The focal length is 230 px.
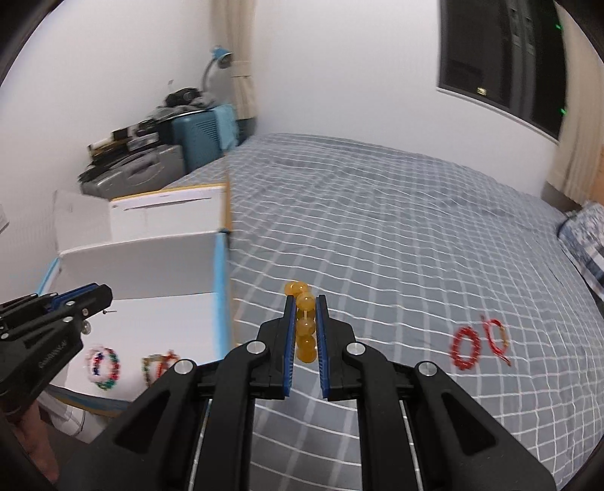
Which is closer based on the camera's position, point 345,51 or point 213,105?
point 345,51

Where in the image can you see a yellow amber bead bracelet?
(304, 325)

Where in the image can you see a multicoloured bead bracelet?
(102, 363)

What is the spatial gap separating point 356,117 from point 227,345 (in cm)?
114.2

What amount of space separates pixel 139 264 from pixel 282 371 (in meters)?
0.347

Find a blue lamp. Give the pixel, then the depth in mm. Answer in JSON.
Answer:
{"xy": [220, 57], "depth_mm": 850}

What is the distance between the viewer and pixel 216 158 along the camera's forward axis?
1.033 m

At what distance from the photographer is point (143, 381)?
0.720ft

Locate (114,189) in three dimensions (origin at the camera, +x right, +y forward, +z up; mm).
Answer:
(-671, 576, 196)

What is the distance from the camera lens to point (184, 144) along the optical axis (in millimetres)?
851

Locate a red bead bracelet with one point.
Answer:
[465,348]

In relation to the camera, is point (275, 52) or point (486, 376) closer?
point (486, 376)

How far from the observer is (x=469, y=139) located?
85.3cm

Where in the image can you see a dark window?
(502, 53)

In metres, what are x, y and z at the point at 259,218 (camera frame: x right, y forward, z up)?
(-0.124, 0.582, 0.071)

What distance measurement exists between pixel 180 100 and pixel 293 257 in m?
0.970

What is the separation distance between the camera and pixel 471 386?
0.761 feet

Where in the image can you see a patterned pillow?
(583, 234)

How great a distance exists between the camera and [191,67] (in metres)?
0.878

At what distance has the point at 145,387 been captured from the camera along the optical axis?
213mm

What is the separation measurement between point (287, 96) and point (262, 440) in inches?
52.51

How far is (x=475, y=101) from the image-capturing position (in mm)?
735

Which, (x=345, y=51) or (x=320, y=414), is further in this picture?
(x=345, y=51)
